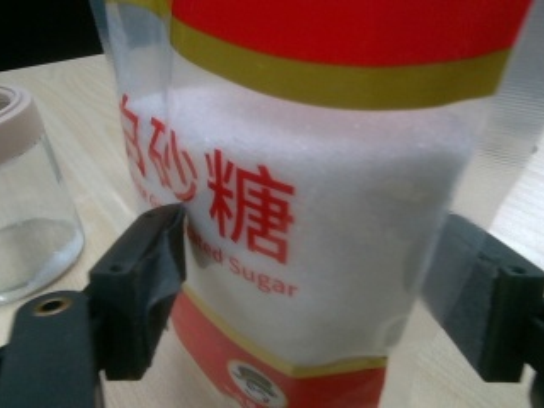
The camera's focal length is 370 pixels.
Is it the spot at pixel 96,198 or the spot at pixel 199,73 that's closer to the camera?
spot at pixel 199,73
Depth comparison between the spot at pixel 58,87 and the spot at pixel 432,354: which is farther?
spot at pixel 58,87
what depth is the spot at pixel 29,111 at
(in cm) Round it. Digits only.
17
Depth estimate for the spot at pixel 126,354, please. (in cm) Round it. Digits only.
7
What is the depth value of the spot at pixel 209,172 (cm)? Round it. Digits only.
7
Checking: how far is the spot at pixel 58,87 from the spot at pixel 29,111 (cm)? Round it. Digits only.
36
